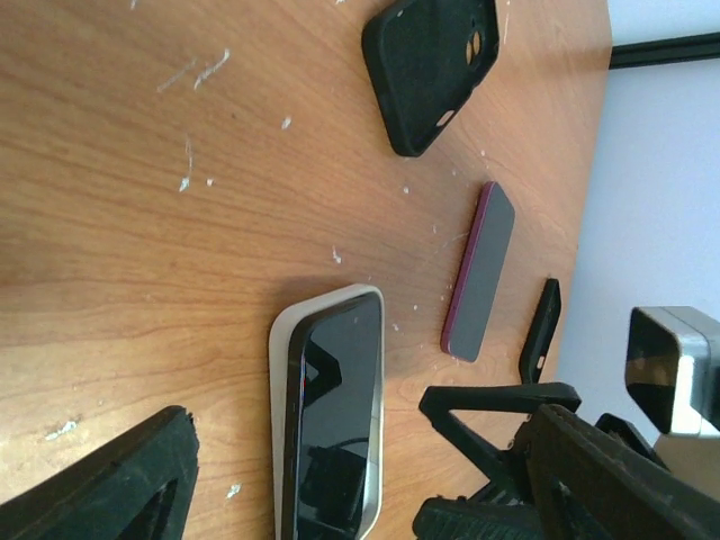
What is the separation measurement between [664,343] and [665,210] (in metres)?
0.700

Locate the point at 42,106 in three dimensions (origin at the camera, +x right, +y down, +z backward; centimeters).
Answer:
(-8.1, -4.3, -11.2)

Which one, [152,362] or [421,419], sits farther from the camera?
[421,419]

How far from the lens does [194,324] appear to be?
0.519 feet

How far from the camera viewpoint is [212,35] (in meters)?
0.148

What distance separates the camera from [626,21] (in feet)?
2.350

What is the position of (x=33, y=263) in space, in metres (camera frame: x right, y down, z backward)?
(-0.086, -0.002, -0.115)

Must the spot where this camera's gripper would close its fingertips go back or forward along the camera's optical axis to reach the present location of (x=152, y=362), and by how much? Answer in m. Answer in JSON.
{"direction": "forward", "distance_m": 0.052}

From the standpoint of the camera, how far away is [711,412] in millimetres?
151

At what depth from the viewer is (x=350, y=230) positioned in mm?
226

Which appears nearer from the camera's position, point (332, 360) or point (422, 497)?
point (332, 360)

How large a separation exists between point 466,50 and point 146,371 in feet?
0.902

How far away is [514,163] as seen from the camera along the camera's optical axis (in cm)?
42.3

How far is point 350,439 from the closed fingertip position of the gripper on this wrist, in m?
0.136

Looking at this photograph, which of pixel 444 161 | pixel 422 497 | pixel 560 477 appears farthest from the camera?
pixel 422 497

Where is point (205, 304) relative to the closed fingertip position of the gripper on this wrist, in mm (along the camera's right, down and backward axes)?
(-57, -23, -66)

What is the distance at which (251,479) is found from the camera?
0.193m

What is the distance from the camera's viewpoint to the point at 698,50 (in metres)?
0.725

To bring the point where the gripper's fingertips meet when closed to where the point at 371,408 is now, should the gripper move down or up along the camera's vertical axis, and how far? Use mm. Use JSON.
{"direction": "down", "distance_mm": 40}

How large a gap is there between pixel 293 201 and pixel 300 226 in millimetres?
12

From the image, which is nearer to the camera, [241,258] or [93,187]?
[93,187]

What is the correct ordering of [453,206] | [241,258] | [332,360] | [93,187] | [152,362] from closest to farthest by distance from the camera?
[93,187], [152,362], [241,258], [332,360], [453,206]

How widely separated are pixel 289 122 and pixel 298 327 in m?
0.085

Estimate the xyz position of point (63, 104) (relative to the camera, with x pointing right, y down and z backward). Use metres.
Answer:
(-0.078, -0.045, -0.116)

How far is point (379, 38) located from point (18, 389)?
197mm

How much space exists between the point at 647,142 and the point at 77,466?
0.919 m

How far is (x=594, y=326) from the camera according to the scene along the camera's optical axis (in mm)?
757
